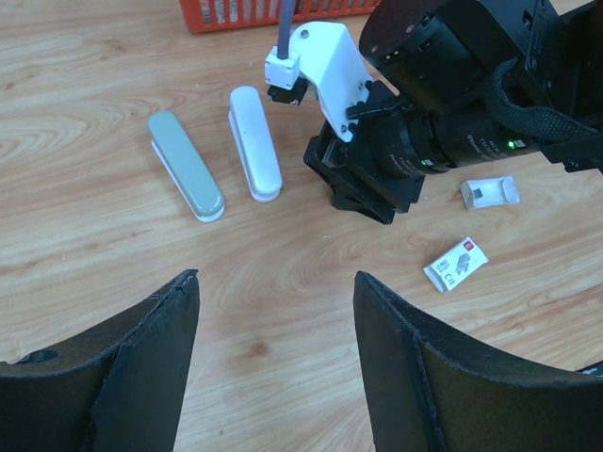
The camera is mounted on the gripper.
The surface at x=584, y=239 lies at roughly 45.8 cm from the camera.
The surface at x=583, y=187 sits 47.7 cm from the camera.
Looking through the camera, the surface at x=208, y=214 is about 36.3 cm away.
The surface at x=204, y=80 sits 43.3 cm from the camera.
By my estimate, the surface at x=326, y=169 is 30.1 cm from the camera.
The picture puts the surface at x=533, y=271 at a depth of 43.6 cm.
The segment joining the surface at x=583, y=187 and the surface at x=533, y=271 has a length of 12.6 cm.
The distance from the camera to the surface at x=462, y=262 is 40.4 cm.
